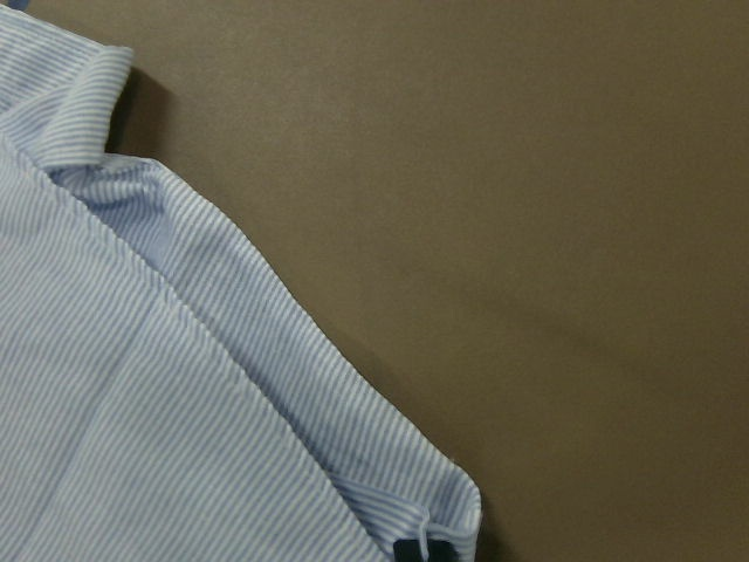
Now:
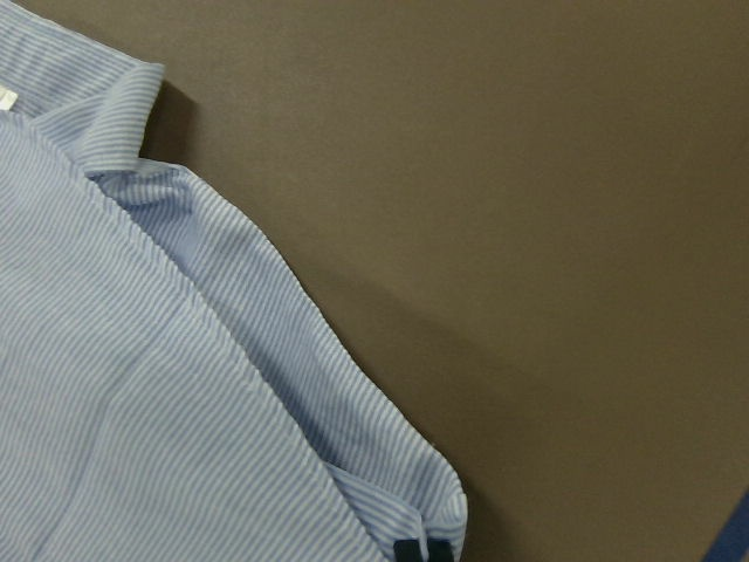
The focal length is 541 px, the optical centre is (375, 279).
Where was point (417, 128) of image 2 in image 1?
[556, 139]
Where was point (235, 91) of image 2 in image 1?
[330, 98]
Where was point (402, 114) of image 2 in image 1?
[536, 122]
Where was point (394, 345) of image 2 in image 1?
[533, 410]
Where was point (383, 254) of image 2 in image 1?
[516, 295]
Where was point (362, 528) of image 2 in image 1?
moved
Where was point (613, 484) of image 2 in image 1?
out of view
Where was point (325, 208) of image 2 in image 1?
[442, 238]
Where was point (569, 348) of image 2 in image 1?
out of view
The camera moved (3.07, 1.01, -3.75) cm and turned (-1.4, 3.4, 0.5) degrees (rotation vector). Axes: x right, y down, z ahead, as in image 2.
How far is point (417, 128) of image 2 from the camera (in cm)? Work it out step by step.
Same point in image 1: (556, 139)
Lens distortion: small
Corrected for the turn = (556, 139) rotated by (1.4, -3.4, -0.5) degrees = (521, 126)
Disparity in x = 521 - 417 = 104 px
Pixels from centre = 521 - 375 = 146 px
Depth = (focal length * move right - pixels from centre * move ahead) / disparity = (541 * 3.07 - 146 * (-3.75)) / 104 = (1660.87 - (-547.5)) / 104 = 2208.37 / 104 = 21.2 cm
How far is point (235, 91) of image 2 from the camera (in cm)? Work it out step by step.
Same point in image 1: (330, 98)
Lens distortion: small
Corrected for the turn = (330, 98) rotated by (1.4, -3.4, -0.5) degrees = (295, 82)
Disparity in x = 295 - 235 = 60 px
Pixels from centre = 295 - 375 = -80 px
Depth = (focal length * move right - pixels from centre * move ahead) / disparity = (541 * 3.07 - (-80) * (-3.75)) / 60 = (1660.87 - 300) / 60 = 1360.87 / 60 = 22.7 cm
